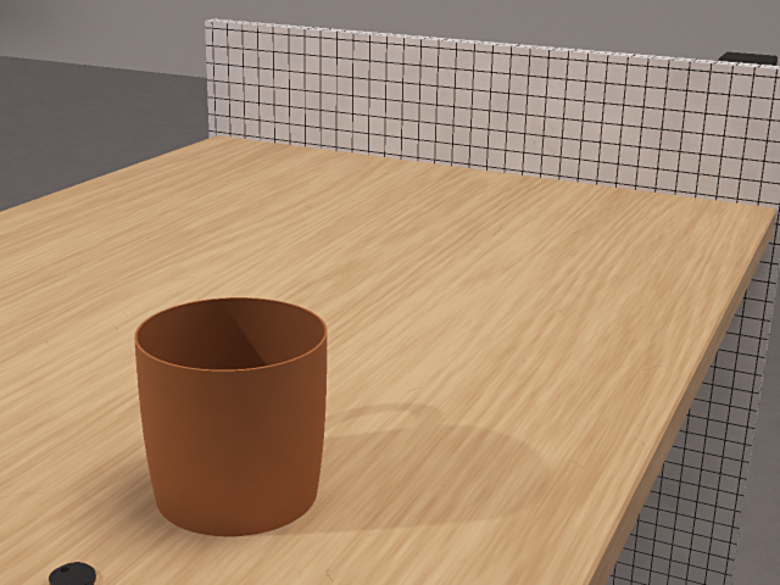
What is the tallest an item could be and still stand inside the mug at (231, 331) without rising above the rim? Around 9.0 centimeters
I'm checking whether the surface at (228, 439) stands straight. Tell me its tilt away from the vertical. Around 2 deg
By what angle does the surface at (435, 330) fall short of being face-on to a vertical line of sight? Around 0 deg
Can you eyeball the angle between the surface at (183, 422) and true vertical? Around 2 deg
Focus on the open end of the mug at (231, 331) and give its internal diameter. Around 9.3 centimeters
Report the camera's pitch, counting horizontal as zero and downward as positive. Around 21 deg
